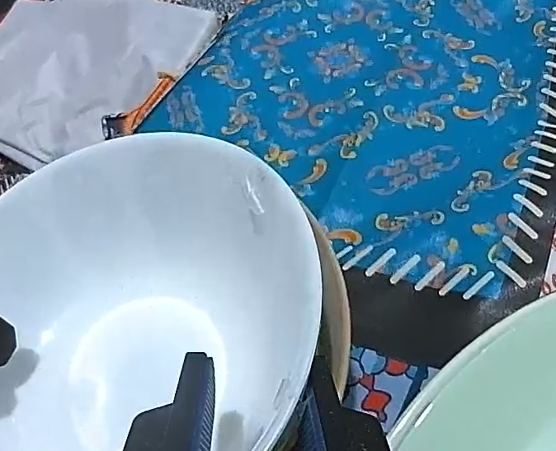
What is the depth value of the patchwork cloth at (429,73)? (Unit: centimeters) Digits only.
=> 25.8
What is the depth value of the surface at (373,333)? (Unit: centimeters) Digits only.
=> 18.4
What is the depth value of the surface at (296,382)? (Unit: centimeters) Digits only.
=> 9.8
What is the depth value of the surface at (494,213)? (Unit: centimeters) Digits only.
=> 18.8
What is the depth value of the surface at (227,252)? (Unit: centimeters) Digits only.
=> 15.1
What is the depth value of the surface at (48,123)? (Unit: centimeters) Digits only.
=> 61.0
